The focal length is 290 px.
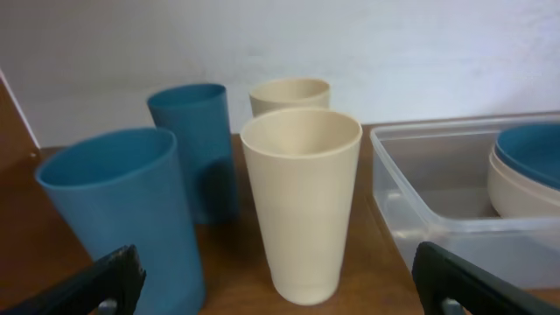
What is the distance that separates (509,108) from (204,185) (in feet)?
2.224

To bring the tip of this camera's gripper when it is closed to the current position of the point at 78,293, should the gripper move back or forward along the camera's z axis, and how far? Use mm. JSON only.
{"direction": "back", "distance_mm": 29}

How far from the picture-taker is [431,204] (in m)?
0.377

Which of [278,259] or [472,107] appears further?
[472,107]

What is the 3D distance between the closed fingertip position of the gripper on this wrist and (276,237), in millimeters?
134

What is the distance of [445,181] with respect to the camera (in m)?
0.397

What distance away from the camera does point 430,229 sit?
225mm

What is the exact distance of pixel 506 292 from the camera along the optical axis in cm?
6.1

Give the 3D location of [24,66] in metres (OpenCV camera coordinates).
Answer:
(-0.515, -0.185, 0.565)

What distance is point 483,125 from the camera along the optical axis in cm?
35.7

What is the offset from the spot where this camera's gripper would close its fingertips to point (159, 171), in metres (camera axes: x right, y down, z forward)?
(-0.078, -0.025, 0.089)

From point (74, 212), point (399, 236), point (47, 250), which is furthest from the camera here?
point (47, 250)

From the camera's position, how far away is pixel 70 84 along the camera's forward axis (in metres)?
0.584

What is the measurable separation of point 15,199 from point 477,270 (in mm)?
625

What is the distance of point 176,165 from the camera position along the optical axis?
0.656ft

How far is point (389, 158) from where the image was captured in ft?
1.005

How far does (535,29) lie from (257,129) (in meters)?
0.639

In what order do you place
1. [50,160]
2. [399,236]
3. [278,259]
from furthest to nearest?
[399,236]
[278,259]
[50,160]

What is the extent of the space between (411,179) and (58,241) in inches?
18.99

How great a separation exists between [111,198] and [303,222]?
12.6 cm

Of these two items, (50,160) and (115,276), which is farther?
(50,160)

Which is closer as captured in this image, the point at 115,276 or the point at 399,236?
the point at 115,276

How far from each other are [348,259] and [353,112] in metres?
0.387

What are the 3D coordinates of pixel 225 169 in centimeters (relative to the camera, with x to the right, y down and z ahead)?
(-6.7, 1.3, 34.5)

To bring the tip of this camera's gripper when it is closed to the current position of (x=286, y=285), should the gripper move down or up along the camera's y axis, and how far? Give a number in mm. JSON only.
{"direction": "down", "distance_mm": 84}

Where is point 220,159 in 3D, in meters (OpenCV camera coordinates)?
(-0.070, 0.002, 0.334)

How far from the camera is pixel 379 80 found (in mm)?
588
